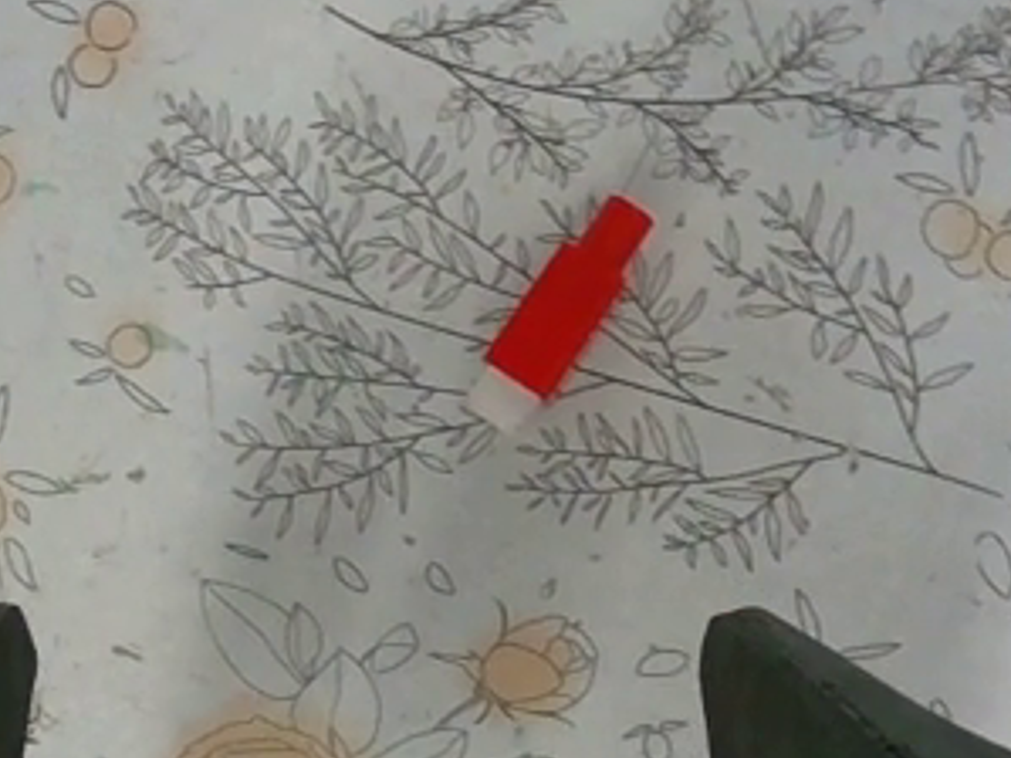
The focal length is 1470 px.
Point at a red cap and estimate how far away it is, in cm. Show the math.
Pixel: (562, 309)
Edges: (517, 379), (633, 205)
Span in pixels = sqrt((633 - 517)^2 + (379 - 205)^2) = 209 px
Actual span: about 3.4 cm
Distance from the camera = focal length * actual span / span in pixels = 1470 * 3.4 / 209 = 23.9 cm
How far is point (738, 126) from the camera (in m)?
0.243
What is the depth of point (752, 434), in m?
0.241
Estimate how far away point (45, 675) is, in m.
0.263
